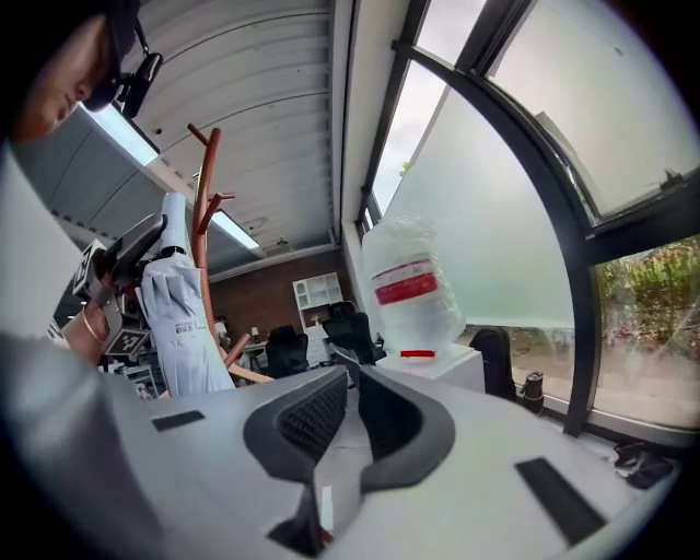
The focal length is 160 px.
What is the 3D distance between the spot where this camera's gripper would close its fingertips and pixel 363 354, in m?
1.761

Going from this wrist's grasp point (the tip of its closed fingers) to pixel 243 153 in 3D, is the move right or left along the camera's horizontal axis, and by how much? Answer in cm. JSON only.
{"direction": "left", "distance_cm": 117.9}

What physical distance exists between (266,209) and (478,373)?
3.037 meters

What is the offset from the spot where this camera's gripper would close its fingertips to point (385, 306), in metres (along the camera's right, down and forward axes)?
(0.111, 0.022, 0.421)

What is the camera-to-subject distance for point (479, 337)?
0.754m

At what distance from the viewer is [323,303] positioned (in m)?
3.622

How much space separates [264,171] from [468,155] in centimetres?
209.9

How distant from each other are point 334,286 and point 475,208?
3212 millimetres

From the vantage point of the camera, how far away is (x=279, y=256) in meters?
3.665

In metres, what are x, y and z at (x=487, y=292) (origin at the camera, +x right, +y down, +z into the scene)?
(0.738, 0.049, 0.768)

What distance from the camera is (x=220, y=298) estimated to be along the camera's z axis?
354.9 cm

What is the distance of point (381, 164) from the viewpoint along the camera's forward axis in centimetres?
162.3

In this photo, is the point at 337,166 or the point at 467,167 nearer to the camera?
the point at 467,167

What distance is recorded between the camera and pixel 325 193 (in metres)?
2.429

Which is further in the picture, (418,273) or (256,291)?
(256,291)

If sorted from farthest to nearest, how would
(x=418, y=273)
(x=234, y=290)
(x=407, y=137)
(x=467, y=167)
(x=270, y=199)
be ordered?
(x=234, y=290)
(x=270, y=199)
(x=407, y=137)
(x=467, y=167)
(x=418, y=273)

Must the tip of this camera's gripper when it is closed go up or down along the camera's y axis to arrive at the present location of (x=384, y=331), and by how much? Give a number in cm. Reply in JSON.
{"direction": "down", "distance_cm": 11.7}

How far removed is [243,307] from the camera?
358.3 cm

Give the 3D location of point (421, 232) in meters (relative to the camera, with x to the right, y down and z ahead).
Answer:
(0.217, -0.164, 0.493)

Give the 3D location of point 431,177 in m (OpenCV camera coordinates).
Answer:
(0.516, -0.704, 0.928)

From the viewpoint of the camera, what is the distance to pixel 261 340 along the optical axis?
3.506 meters

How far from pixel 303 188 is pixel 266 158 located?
2.466 feet

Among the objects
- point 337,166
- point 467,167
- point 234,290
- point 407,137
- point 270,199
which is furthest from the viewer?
point 234,290

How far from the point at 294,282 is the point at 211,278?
7.370 ft

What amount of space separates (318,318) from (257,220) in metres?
2.362

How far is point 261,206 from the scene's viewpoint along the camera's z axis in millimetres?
2241

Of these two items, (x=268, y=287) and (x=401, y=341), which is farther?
(x=268, y=287)
